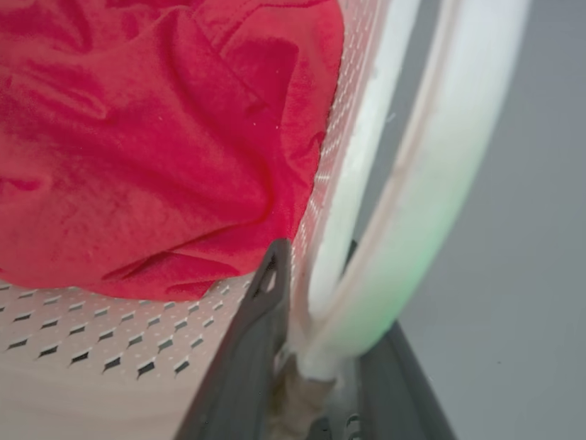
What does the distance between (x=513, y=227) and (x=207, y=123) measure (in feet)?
1.109

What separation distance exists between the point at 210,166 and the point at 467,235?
0.968 feet

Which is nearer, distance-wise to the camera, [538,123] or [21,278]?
[21,278]

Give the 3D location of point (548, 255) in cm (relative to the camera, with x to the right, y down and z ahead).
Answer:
(27.2, 3.7, 35.8)

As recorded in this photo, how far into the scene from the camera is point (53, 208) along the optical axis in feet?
0.542

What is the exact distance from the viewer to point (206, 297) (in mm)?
202

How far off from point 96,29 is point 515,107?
401 mm

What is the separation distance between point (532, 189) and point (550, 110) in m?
0.097

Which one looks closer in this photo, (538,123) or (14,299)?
(14,299)

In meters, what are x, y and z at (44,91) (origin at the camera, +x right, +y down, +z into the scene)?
(-0.119, -0.062, 0.171)

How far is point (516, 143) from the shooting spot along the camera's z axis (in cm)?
37.8

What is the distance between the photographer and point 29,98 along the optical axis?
0.564 feet

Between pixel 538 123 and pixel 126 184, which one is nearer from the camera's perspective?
pixel 126 184

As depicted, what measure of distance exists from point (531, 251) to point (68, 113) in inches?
16.35

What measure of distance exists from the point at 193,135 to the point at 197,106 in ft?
0.051

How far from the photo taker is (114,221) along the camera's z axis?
170mm

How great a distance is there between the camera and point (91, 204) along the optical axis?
0.551 ft

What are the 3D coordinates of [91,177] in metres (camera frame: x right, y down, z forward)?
(-0.095, -0.020, 0.170)

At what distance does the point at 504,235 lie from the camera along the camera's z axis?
14.27 inches

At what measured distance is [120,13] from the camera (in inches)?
7.52

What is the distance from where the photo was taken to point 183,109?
0.569ft
